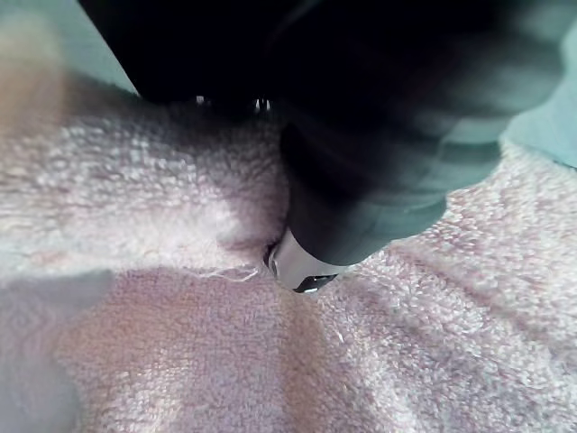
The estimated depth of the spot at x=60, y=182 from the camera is 11 cm.
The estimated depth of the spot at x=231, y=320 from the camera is 12 cm.
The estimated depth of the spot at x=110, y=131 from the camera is 11 cm.
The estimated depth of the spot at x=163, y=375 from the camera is 11 cm.
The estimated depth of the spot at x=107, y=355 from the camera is 11 cm.
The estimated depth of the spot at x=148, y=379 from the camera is 11 cm.
